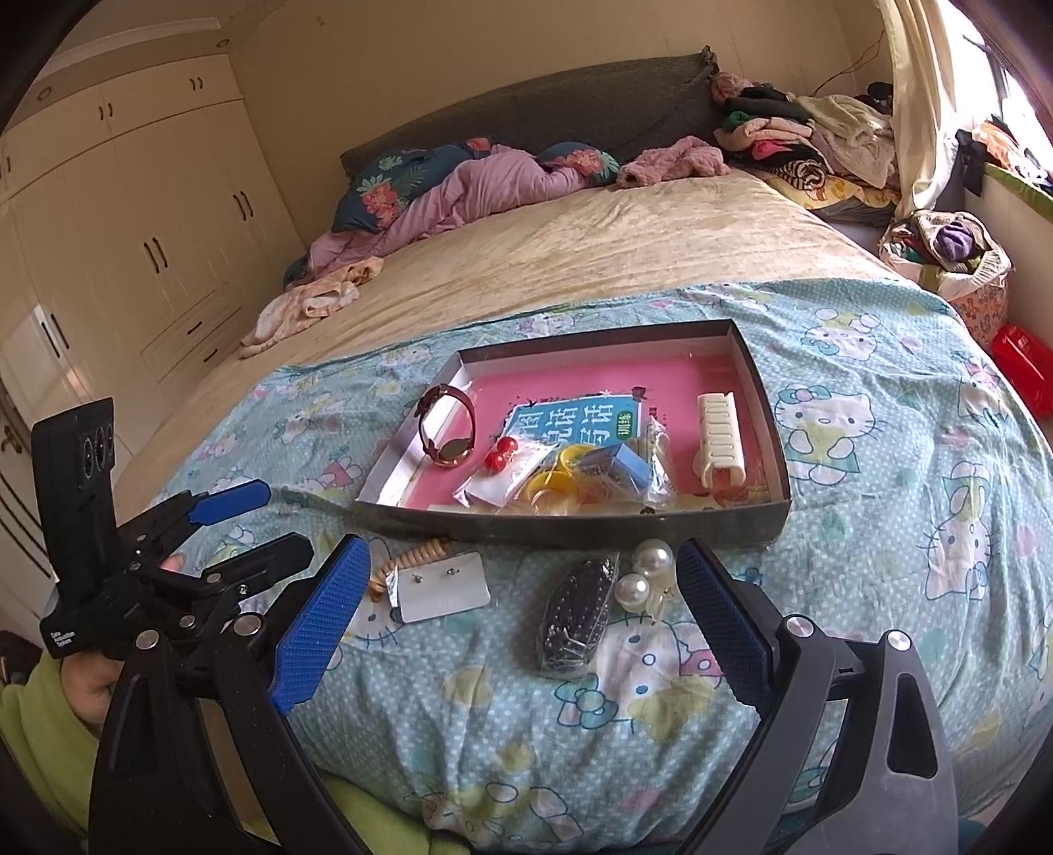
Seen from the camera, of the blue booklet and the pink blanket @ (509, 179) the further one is the pink blanket.
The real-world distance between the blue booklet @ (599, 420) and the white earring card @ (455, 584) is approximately 0.175 m.
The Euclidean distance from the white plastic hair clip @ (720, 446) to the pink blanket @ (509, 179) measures 1.461 m.
